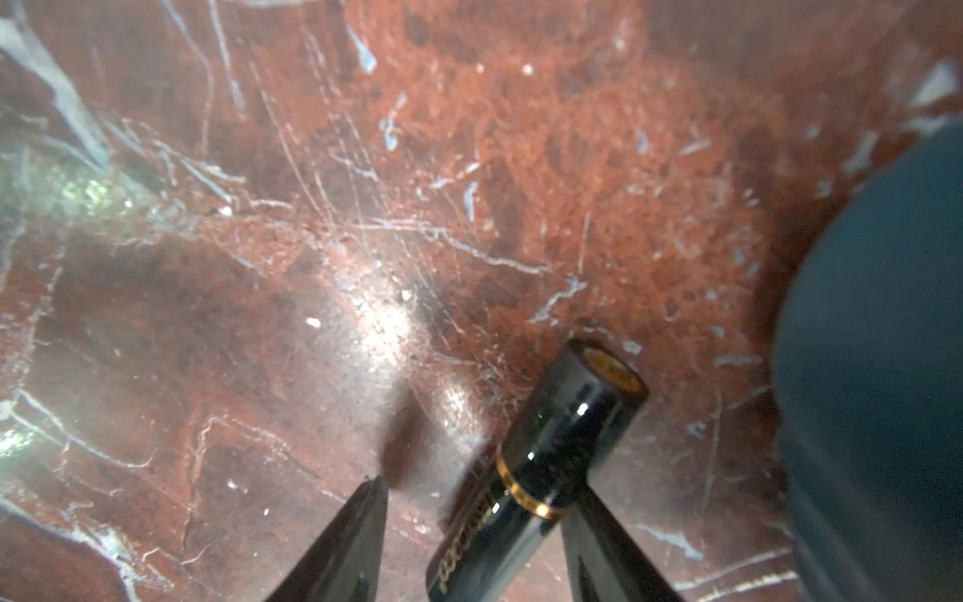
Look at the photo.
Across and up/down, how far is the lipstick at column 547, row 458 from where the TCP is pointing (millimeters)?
15 to the right, 29 up
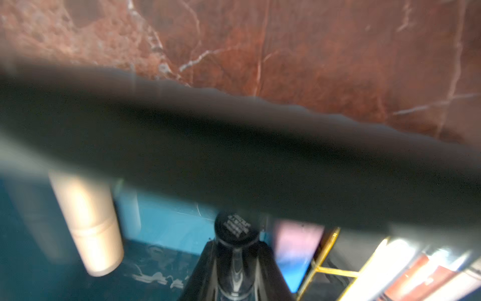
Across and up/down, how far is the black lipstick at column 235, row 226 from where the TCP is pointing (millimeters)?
0 to the left, 25 up
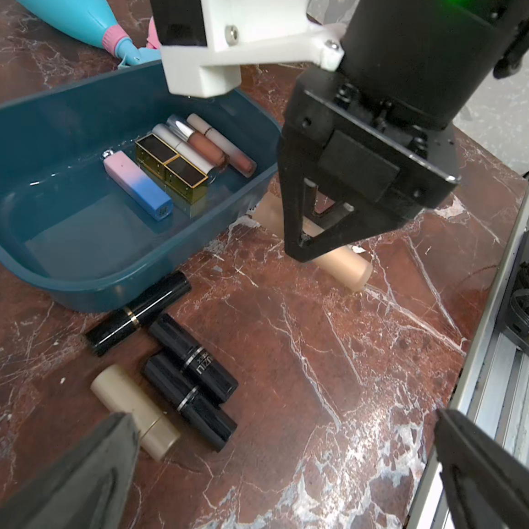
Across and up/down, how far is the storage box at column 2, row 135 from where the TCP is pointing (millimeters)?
213 to the left, 56 up
